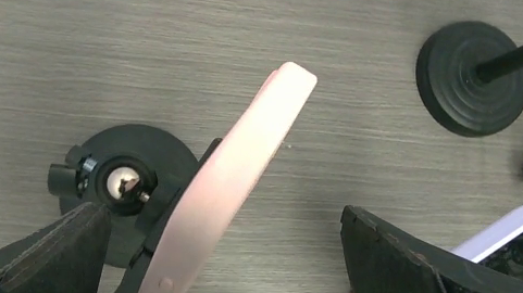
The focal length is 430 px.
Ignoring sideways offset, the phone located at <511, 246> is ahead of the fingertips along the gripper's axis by 1.8 cm.
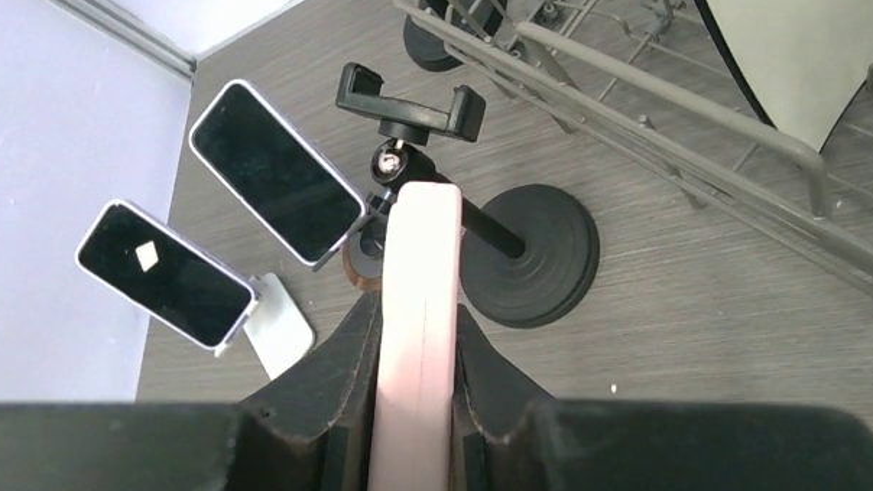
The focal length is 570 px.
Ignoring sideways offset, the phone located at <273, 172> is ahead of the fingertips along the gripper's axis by 25.3 cm.
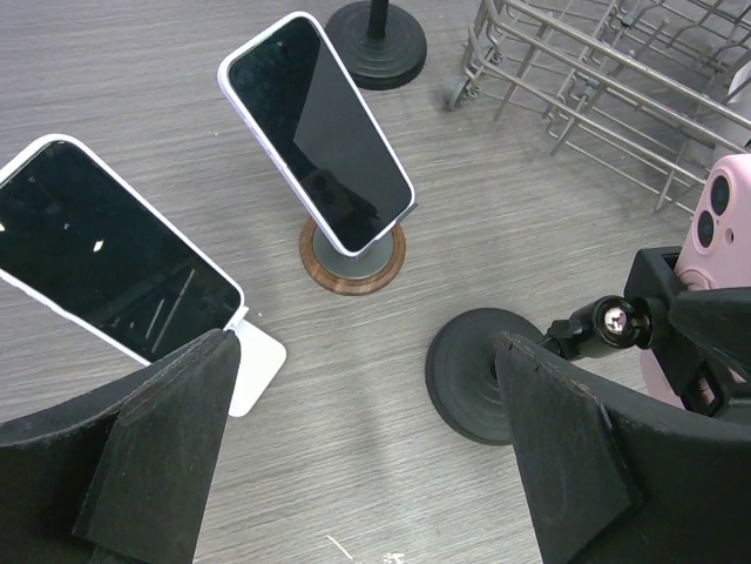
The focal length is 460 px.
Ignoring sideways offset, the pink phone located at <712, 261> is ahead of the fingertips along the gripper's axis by 4.1 cm.
